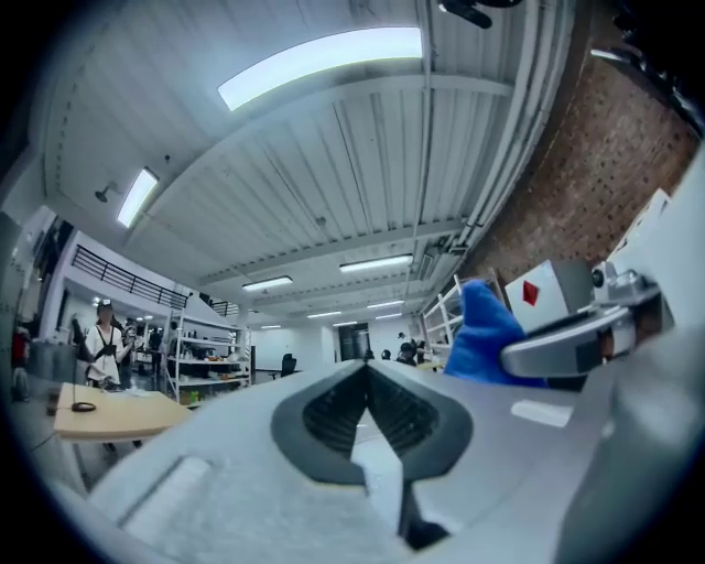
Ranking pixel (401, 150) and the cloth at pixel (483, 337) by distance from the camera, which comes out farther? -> Pixel (401, 150) lies farther out.
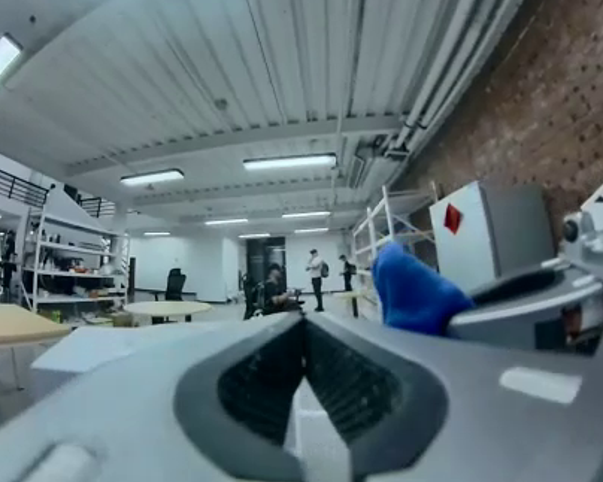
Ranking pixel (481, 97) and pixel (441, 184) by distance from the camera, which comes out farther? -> Pixel (441, 184) lies farther out.
